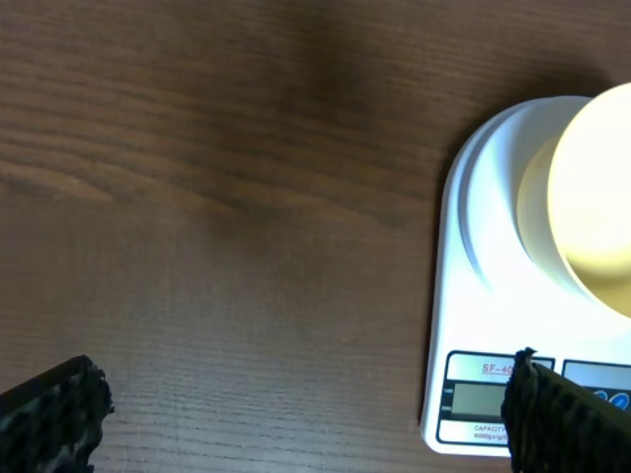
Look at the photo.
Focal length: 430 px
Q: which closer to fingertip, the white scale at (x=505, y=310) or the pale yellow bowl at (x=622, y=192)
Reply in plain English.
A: The white scale is closer.
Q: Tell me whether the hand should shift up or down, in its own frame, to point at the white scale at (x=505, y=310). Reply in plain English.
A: Shift down.
